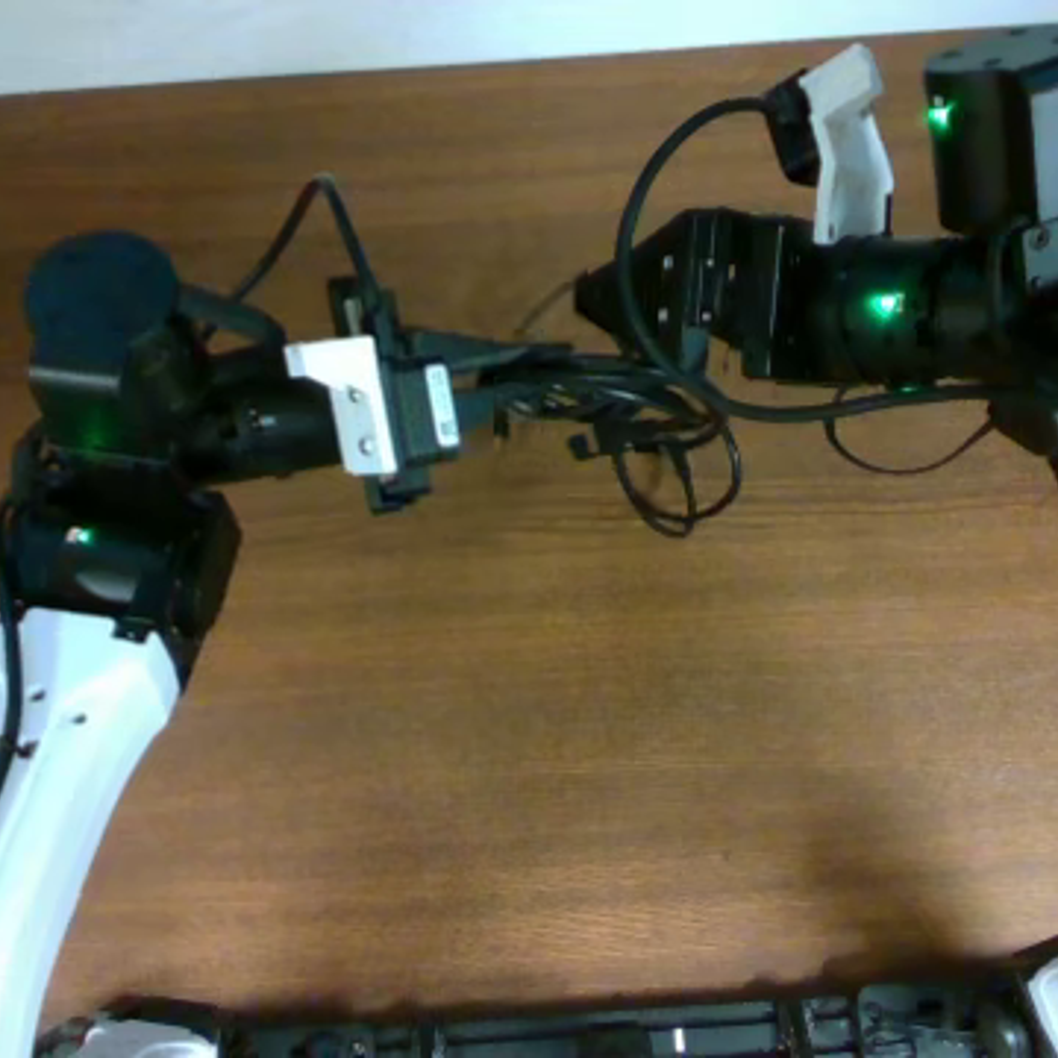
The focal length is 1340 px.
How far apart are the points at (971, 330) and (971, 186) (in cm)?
5.6
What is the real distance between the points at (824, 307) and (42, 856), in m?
0.36
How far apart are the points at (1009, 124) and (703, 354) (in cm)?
14.4
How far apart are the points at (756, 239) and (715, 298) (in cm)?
2.8
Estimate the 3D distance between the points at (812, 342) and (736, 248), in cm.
5.0
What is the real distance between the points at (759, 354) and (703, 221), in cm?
5.6
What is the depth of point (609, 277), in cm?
57.2
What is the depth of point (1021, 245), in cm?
45.6
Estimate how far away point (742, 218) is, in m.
0.54
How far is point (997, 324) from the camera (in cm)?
46.8
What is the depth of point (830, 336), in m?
0.54
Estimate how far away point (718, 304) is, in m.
0.53
